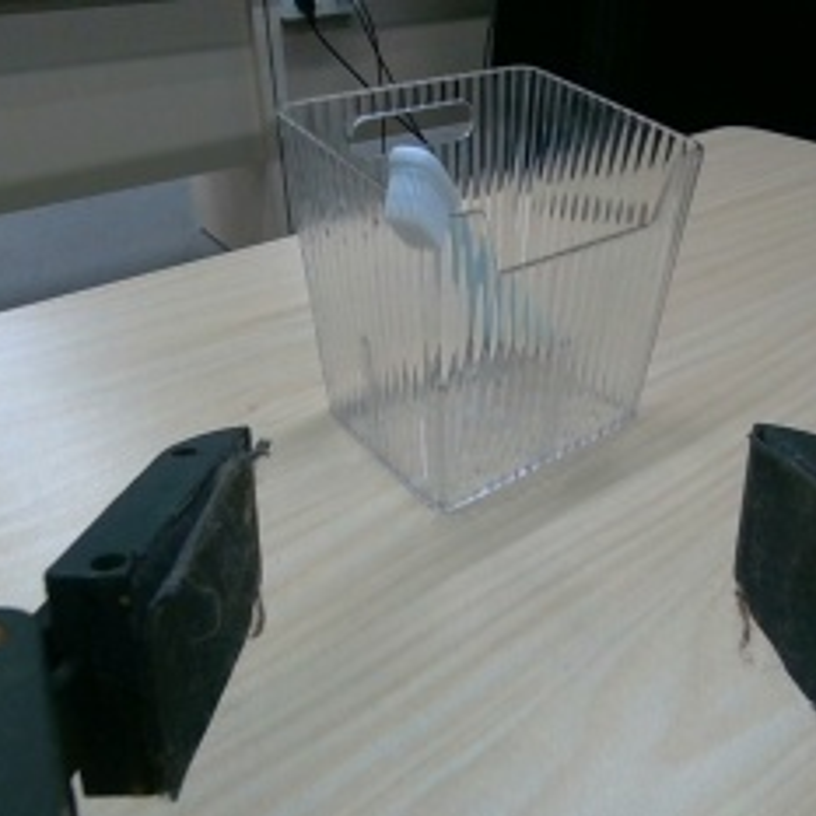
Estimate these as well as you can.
i wonder if the bin is wider than 5.3 cm yes
Along the viewing direction, how far away is the bin (centimeters)? A rough figure will do. 21
